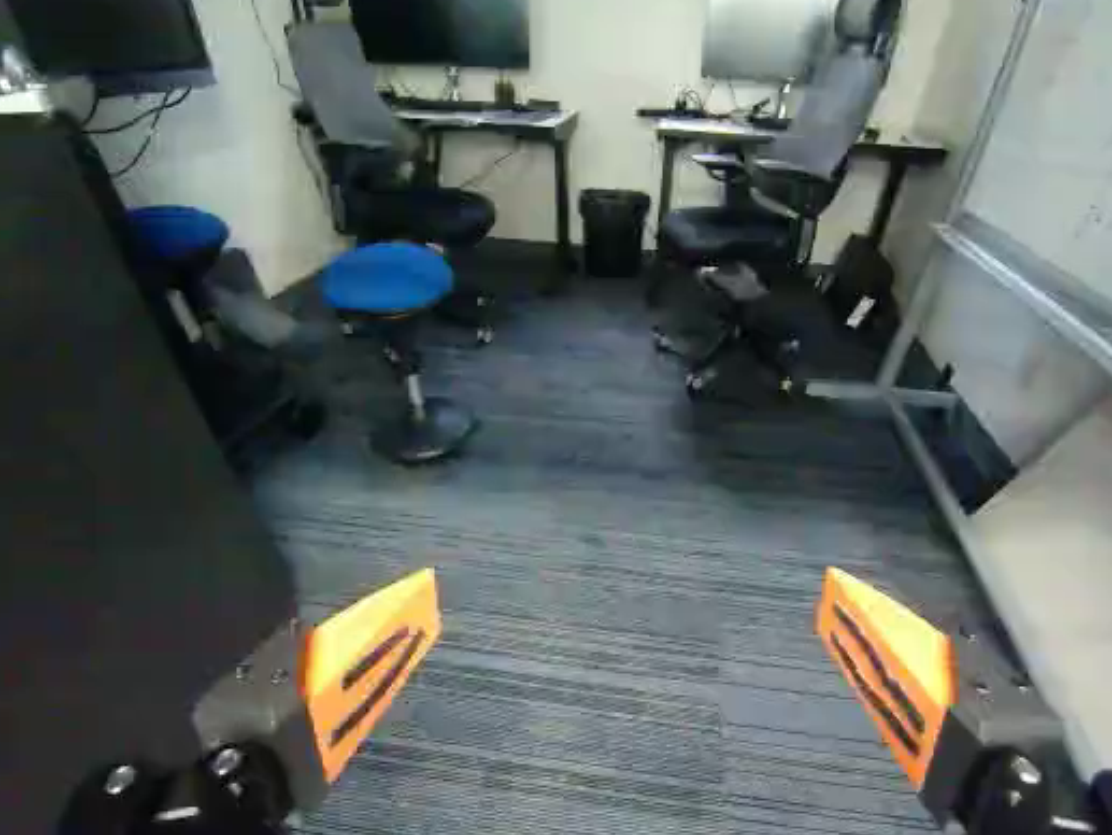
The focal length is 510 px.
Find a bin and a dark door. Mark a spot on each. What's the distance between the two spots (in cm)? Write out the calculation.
Bin: pixel (614, 231), depth ≈ 277.8 cm
Dark door: pixel (72, 511), depth ≈ 56.4 cm
Gap across the image ≈ 145.8 cm
Depth gap = 277.8 - 56.4 = 221.4 cm
Total distance = √(gap across the image² + depth gap²) = √(145.8² + 221.4²) = 265.1 cm
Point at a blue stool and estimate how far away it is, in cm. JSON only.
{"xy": [386, 276], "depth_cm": 131.3}
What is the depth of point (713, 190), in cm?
277.1
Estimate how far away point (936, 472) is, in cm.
151.7
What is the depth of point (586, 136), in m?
2.704
